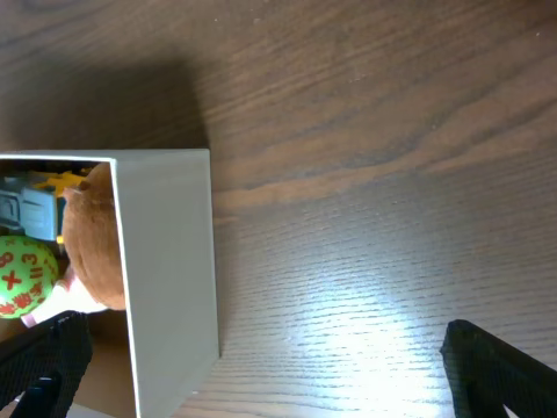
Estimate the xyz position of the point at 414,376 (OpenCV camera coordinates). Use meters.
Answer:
(0.097, 0.120, 0.272)

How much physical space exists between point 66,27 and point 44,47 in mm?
32

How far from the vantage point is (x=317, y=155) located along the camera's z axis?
267mm

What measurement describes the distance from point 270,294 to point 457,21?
0.22m

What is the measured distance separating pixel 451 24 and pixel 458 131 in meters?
0.06

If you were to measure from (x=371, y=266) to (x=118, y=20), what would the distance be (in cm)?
28.0

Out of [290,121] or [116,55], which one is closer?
[290,121]

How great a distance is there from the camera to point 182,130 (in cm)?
30.1

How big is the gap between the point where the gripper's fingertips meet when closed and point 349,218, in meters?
0.18

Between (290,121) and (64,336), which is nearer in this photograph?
(64,336)

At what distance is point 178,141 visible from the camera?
0.30 m

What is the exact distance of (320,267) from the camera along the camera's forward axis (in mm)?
281

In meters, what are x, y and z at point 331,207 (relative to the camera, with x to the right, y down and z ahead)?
(0.037, -0.001, 0.270)

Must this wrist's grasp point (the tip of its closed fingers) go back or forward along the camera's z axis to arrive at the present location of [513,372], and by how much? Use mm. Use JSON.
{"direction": "back", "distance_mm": 23}

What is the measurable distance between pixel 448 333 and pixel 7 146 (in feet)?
1.43

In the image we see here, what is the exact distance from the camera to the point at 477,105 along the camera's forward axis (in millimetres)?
228

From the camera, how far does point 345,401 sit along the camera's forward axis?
0.29 meters

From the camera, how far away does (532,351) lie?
24.2cm

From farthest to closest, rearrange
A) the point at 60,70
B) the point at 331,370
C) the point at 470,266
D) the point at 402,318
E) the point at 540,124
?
the point at 60,70 > the point at 331,370 > the point at 402,318 > the point at 470,266 > the point at 540,124

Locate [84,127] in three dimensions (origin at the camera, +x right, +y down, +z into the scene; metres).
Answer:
(-0.178, -0.075, 0.335)

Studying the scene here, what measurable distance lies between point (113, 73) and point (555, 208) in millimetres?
336

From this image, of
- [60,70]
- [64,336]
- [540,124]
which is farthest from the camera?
[60,70]

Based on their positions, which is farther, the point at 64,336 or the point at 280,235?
the point at 280,235

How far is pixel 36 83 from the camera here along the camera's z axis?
1.132 feet

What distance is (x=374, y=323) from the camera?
10.83 inches

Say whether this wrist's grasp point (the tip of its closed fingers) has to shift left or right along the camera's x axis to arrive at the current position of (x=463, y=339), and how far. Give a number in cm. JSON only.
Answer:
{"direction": "right", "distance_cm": 4.7}

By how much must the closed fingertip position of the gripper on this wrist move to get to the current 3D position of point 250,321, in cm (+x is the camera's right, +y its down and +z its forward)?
(-2.0, 5.8, 21.6)
